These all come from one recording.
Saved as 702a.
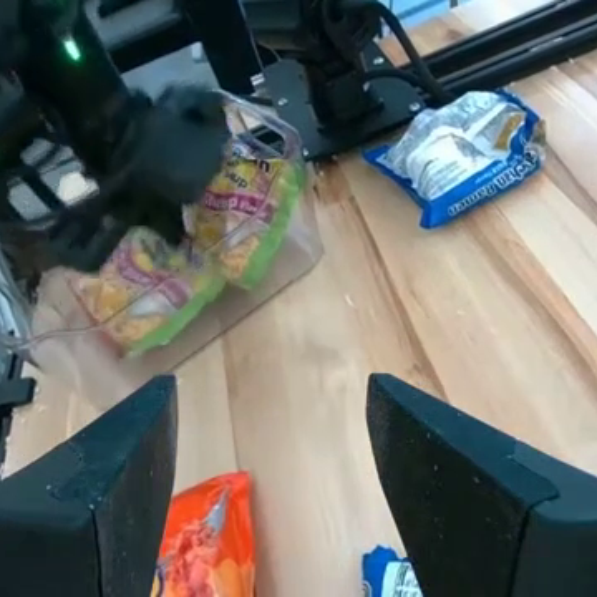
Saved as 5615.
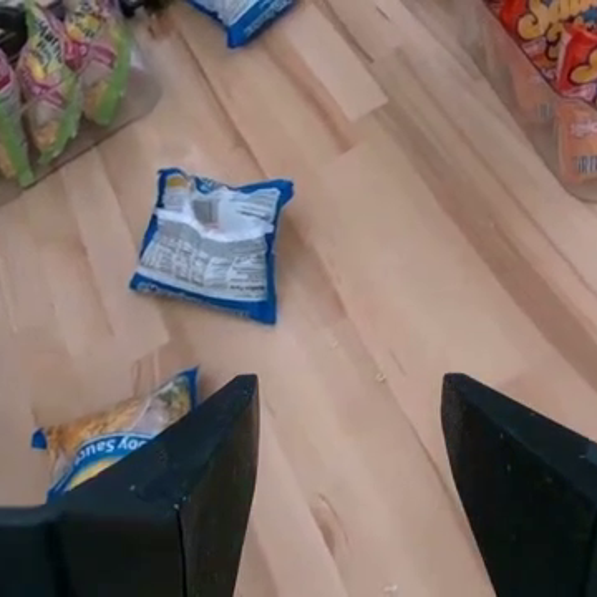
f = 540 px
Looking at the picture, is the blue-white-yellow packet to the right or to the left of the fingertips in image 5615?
left

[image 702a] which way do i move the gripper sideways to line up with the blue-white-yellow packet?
right

